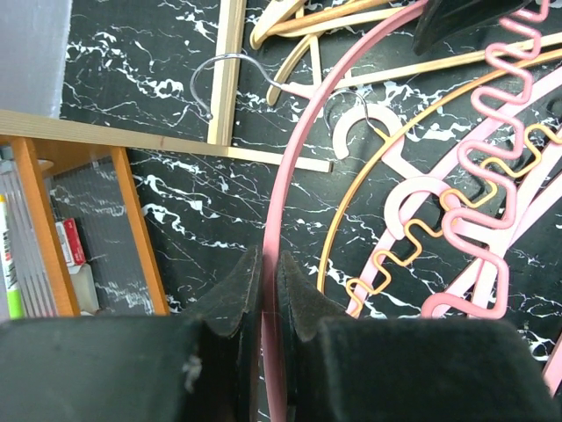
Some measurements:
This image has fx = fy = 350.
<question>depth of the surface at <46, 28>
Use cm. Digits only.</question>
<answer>47.3</answer>
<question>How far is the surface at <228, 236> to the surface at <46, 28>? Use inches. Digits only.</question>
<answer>15.2</answer>
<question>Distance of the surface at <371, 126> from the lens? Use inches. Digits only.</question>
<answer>15.1</answer>
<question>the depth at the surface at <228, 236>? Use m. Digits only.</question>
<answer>0.456</answer>
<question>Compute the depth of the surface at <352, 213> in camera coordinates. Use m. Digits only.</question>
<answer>0.407</answer>
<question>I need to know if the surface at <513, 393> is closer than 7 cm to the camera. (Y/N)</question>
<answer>Y</answer>
